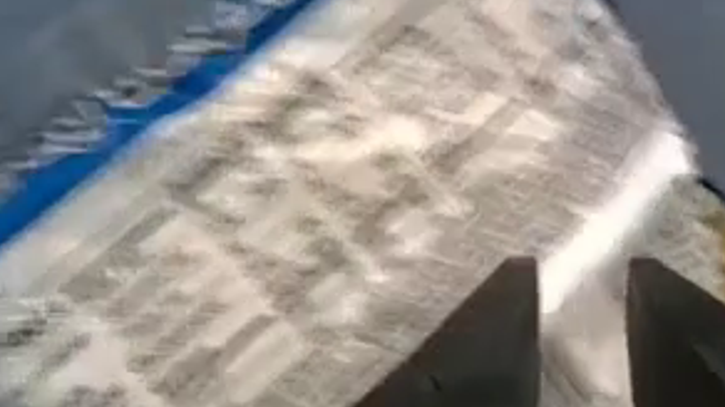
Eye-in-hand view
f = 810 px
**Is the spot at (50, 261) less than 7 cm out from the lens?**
Nope.

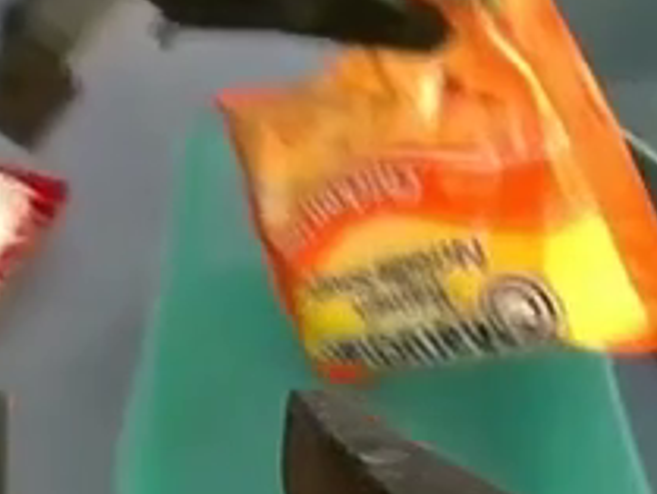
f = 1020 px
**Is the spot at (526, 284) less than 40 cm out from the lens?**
Yep.

